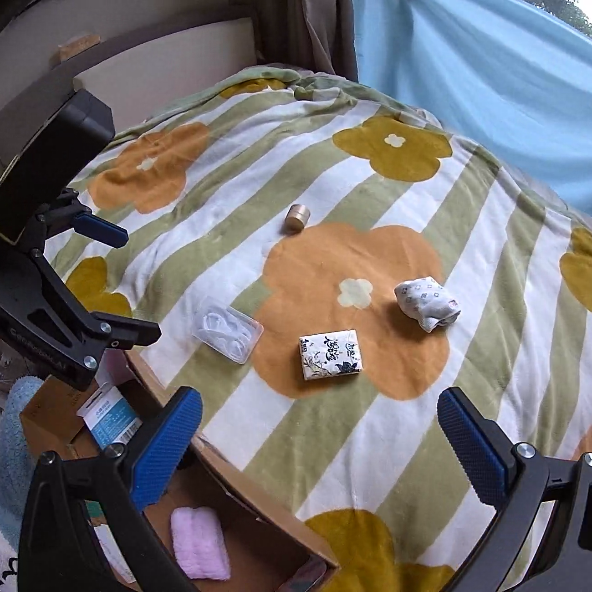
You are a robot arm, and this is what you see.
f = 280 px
In image terms, which way, right or left, should the gripper shift to go from the gold cap at pixel column 296, row 217 over to the rolled sock at pixel column 427, row 303? right
If this image were projected onto a thin translucent screen, which side of the rolled sock at pixel column 427, row 303 would the tissue pack seem to be on, right or left, to someone standing behind the screen? right
